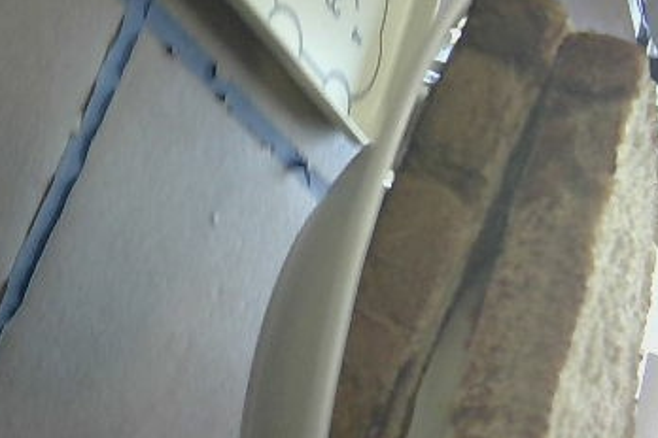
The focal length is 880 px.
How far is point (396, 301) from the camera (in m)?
0.151
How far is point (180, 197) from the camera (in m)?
0.302
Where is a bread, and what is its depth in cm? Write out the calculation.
Position in the image: (469, 125)
Opposite edges: (370, 247), (458, 282)
Size in pixels = √((458 − 370)² + (282 − 247)²) = 95 px
Actual size ≈ 1.6 cm
Distance = focal length × actual size ÷ size in pixels = 880 × 1.6 ÷ 95 = 14.8 cm
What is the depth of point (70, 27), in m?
0.250
